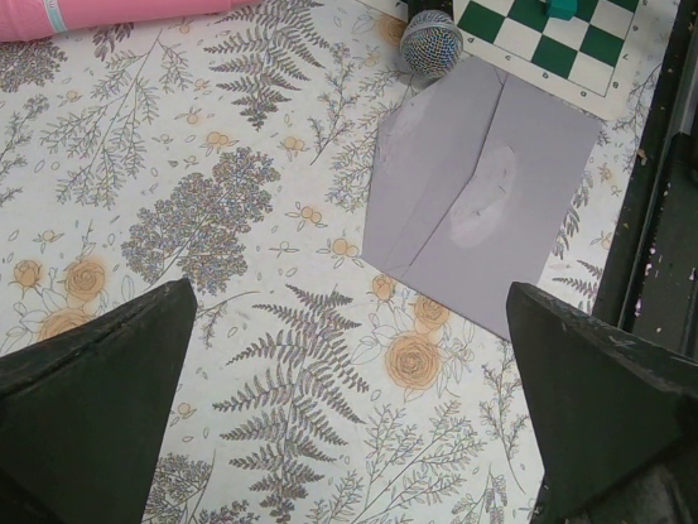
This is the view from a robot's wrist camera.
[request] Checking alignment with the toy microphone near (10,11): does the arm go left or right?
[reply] Left.
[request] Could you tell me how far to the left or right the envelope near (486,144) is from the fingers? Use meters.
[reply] Right 0.113 m.
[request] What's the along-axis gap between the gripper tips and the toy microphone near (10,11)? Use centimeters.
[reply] 30.0 cm.
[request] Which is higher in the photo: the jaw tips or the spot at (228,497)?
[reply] The jaw tips.
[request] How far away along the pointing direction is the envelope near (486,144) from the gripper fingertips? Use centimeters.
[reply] 26.3 cm.
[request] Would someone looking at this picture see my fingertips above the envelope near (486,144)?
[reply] No.
